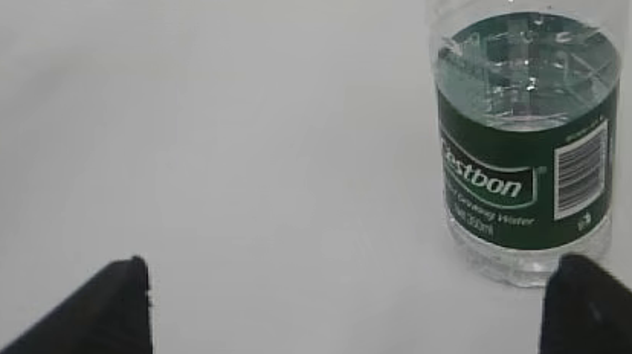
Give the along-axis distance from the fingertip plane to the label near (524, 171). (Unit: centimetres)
10.6 cm along the approach axis.

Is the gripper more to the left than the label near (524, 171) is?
Yes

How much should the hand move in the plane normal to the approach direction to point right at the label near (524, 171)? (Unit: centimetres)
Shift 6.0 cm right and 3.6 cm down.

